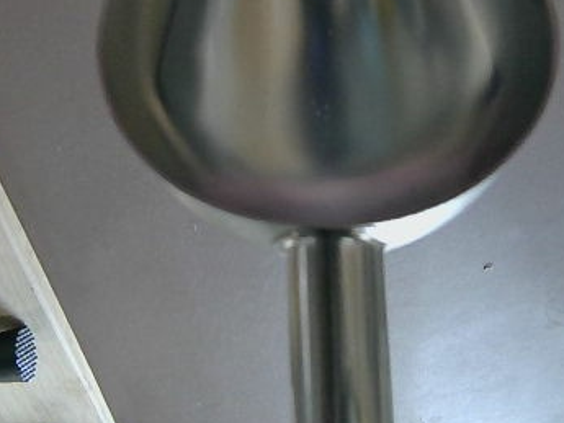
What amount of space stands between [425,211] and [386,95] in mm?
19

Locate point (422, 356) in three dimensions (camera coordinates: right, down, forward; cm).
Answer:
(10.3, 10.6, 56.5)

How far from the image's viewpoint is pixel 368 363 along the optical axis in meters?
0.103

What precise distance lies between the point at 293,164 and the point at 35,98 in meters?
0.277

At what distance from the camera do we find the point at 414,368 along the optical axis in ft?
1.892

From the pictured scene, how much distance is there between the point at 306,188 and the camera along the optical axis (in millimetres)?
113

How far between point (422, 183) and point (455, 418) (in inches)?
22.33

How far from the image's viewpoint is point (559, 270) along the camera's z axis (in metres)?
0.510

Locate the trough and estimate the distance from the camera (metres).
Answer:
(331, 43), 0.120 metres

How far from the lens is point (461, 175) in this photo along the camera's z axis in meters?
0.119

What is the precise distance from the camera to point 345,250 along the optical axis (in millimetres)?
109

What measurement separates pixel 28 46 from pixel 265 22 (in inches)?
9.74

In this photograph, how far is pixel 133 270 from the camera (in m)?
0.456

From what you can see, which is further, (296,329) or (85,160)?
(85,160)

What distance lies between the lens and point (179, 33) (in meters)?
0.126

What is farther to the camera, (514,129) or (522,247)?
(522,247)

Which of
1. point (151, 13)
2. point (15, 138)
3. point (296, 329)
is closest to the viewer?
point (296, 329)

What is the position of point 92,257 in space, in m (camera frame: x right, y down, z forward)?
(-0.111, 0.027, 0.444)
